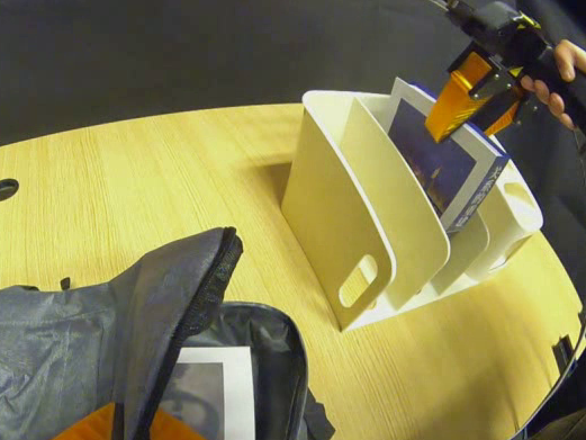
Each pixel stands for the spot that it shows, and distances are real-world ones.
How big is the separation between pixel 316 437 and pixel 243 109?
2.158ft

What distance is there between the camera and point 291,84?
723 millimetres

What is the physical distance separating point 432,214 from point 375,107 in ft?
0.603

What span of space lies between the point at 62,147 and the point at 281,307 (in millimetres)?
477

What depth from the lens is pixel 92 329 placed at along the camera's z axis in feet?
0.948

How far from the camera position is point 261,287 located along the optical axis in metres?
0.432

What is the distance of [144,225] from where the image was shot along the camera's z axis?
45.1 cm

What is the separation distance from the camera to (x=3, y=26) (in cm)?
33.0

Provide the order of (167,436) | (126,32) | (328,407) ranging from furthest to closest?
(126,32) > (328,407) > (167,436)

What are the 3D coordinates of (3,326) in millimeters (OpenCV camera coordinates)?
(-274, 118, 251)

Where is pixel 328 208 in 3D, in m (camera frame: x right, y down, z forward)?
(0.043, -0.015, 0.419)

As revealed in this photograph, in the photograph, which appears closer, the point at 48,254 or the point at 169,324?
the point at 169,324

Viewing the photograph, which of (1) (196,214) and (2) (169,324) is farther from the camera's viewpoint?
(1) (196,214)

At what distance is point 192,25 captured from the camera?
50.7cm

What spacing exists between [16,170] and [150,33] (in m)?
0.351

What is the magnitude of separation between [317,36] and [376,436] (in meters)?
0.713

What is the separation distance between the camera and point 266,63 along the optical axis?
65.1 cm

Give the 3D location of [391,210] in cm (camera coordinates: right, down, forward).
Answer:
(12.8, -1.6, 44.8)

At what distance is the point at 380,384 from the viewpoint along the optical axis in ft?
1.277

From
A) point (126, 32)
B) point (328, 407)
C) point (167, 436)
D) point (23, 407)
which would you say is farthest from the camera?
point (126, 32)

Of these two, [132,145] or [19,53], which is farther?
[132,145]

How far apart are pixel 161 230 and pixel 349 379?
0.321 m

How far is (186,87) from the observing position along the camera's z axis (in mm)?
612
